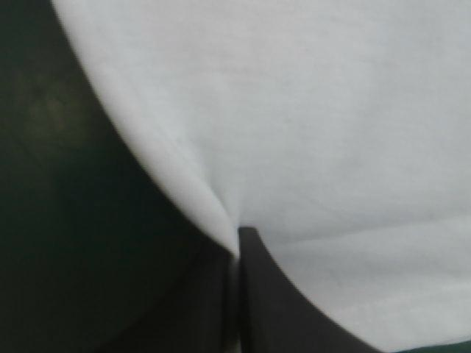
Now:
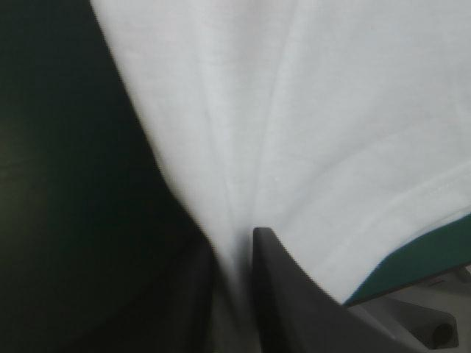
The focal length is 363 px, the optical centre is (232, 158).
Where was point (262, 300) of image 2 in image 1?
on the gripper
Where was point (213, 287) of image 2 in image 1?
on the gripper
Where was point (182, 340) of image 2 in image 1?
on the gripper
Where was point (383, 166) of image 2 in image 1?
out of view
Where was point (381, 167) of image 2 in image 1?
out of view
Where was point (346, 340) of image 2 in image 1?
on the gripper
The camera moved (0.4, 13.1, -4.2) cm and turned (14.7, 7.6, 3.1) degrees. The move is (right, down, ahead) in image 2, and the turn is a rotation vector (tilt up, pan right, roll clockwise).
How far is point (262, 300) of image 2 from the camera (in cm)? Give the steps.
Same point in image 1: it moves with the camera, so can't triangulate
Estimated depth ≈ 9.5 cm
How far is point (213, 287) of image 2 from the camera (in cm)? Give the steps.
Same point in image 1: it moves with the camera, so can't triangulate
Estimated depth ≈ 10.9 cm
